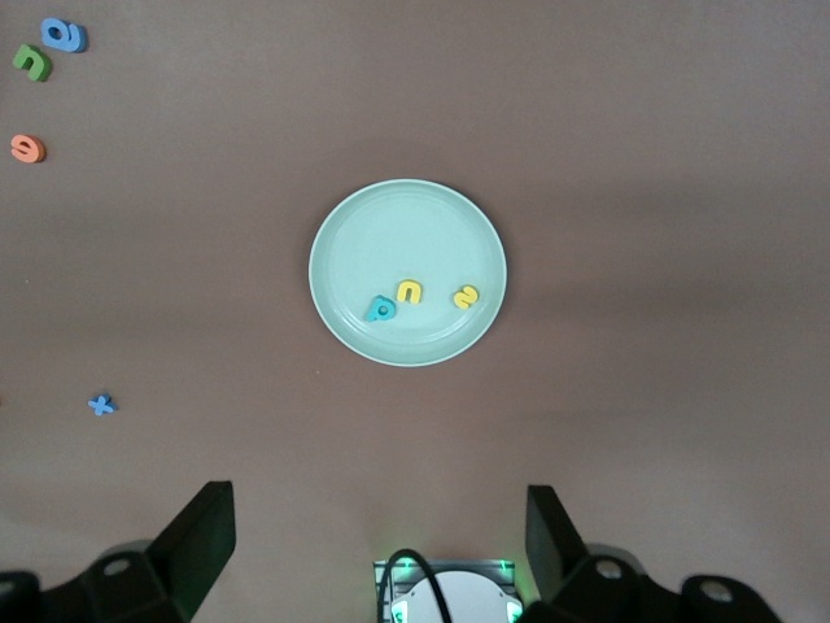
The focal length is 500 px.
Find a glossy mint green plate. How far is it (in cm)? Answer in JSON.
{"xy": [398, 230], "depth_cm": 50.5}
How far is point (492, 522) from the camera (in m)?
0.666
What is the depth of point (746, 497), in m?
0.631
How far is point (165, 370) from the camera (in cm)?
58.9
